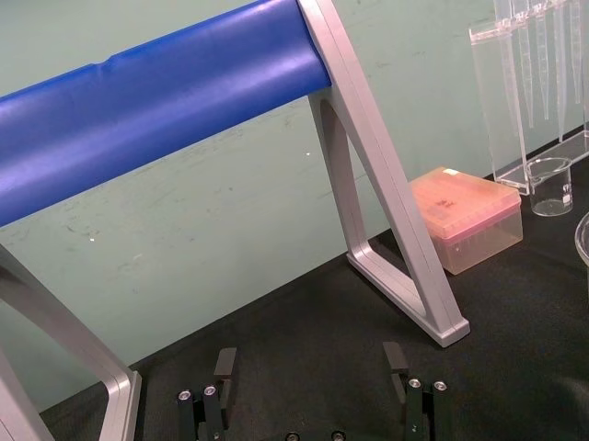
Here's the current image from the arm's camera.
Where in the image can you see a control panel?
Can't see any control panel.
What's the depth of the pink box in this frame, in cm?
29.6
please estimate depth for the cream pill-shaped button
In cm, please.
Cream pill-shaped button not visible.
